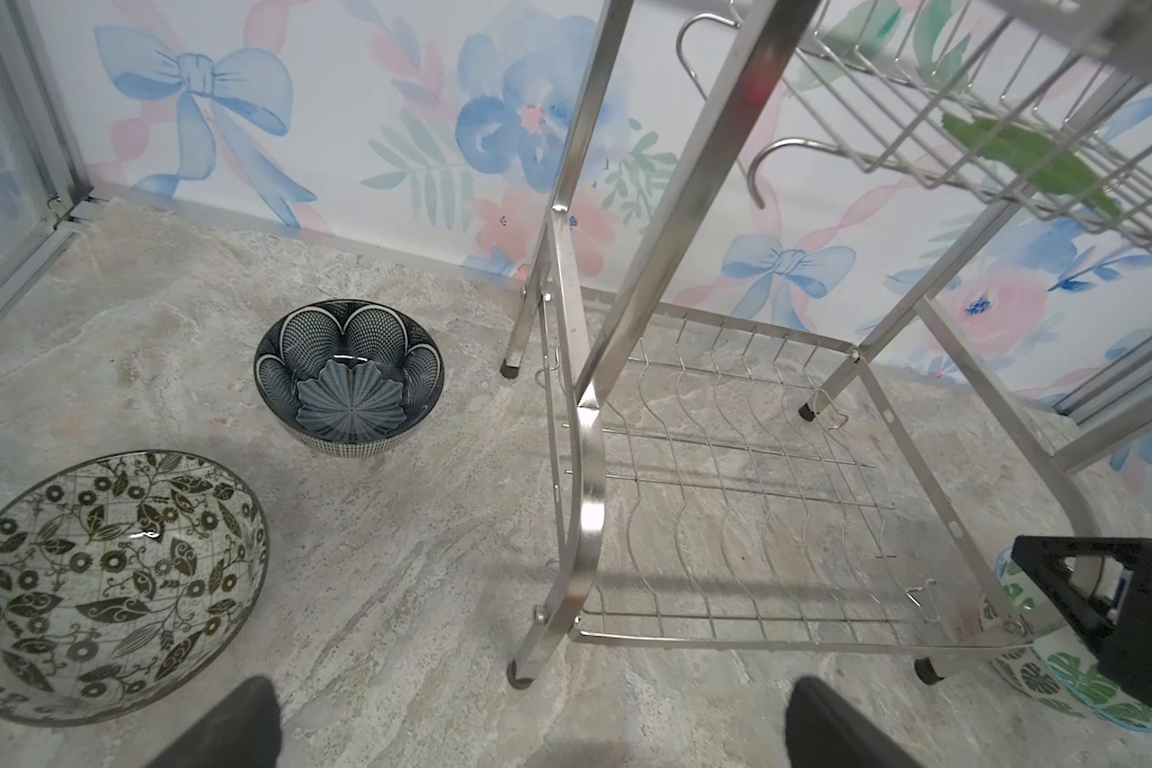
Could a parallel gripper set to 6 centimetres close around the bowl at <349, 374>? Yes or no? No
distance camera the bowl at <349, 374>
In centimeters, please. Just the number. 38.5
